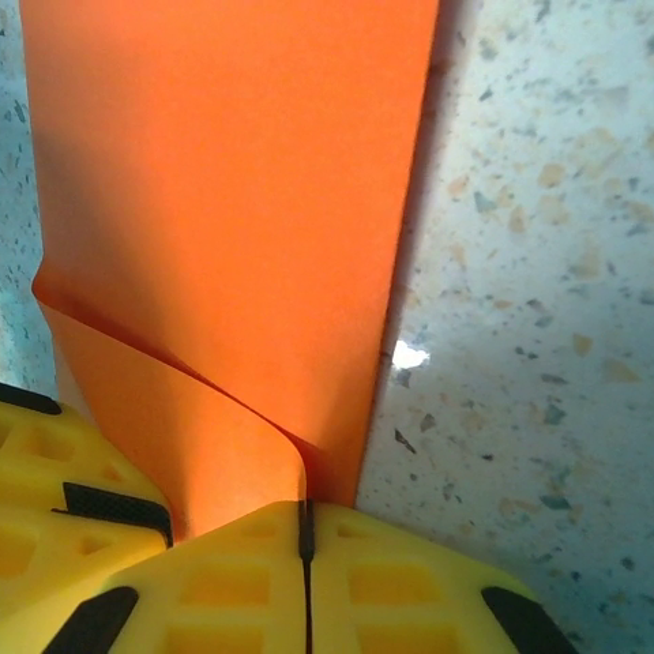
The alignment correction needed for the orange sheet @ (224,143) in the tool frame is 1.3 cm left and 6.2 cm up.
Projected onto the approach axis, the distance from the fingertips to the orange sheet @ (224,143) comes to 1.7 cm.
